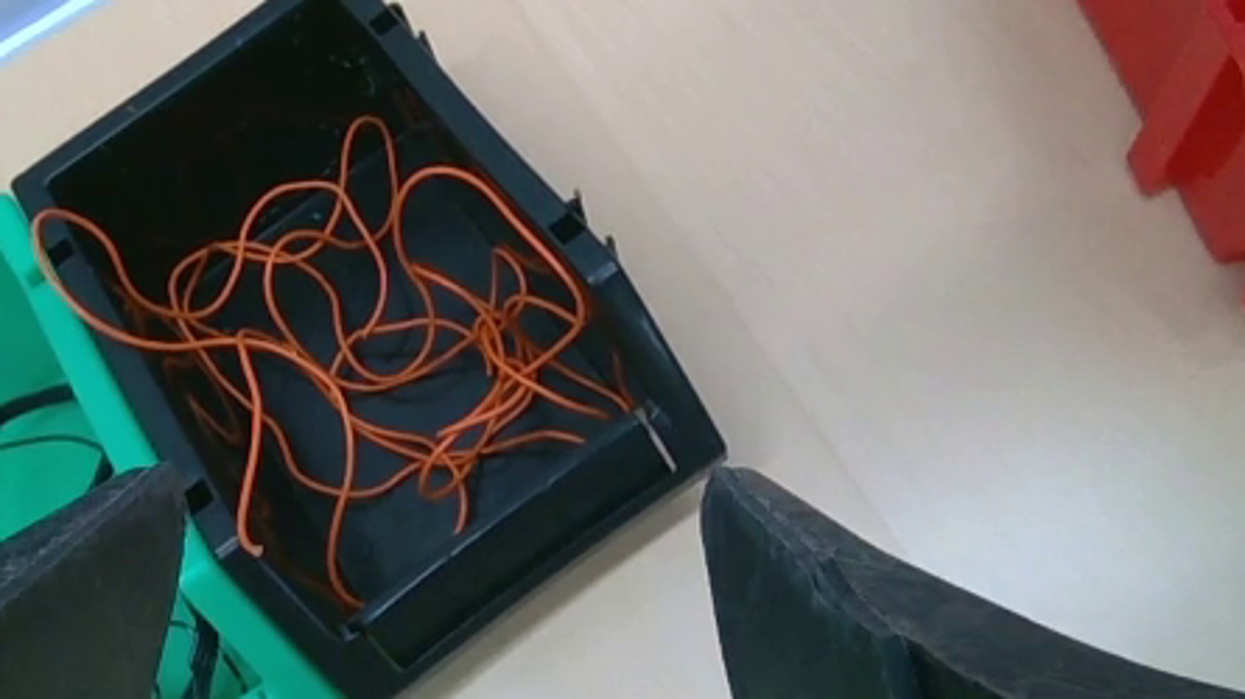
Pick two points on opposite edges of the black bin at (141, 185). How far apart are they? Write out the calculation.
Physical size ≈ 18.0 cm
Edge pixels: (177, 67), (541, 580)
Size in pixels = √((541 − 177)² + (580 − 67)²) = 629 px
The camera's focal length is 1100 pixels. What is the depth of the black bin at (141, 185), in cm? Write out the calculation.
Distance from the camera = focal length × physical size / size in pixels = 1100 × 18.0 / 629 = 31.5 cm
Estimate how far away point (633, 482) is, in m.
0.290
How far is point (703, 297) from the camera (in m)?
0.339
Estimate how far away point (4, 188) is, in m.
0.425
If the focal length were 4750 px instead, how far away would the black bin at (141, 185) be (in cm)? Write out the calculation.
Distance from the camera = focal length × physical size / size in pixels = 4750 × 18.0 / 629 = 135.9 cm
